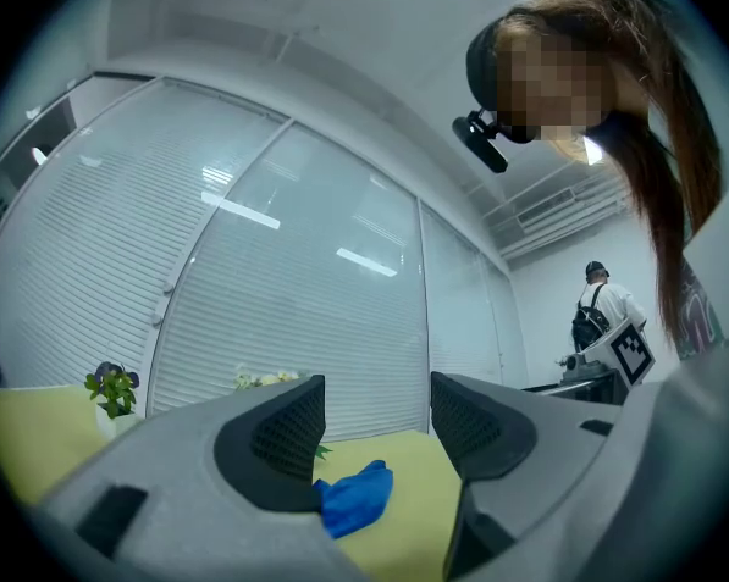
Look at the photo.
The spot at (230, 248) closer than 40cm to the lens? no
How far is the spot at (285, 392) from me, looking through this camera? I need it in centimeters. Approximately 7.2cm.
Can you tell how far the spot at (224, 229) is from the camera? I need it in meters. 0.543m, roughly.
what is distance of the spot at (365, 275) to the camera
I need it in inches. Close to 33.3in.
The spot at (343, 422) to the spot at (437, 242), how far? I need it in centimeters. roughly 132.2cm
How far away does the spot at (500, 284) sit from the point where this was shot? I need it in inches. Its depth is about 79.5in.
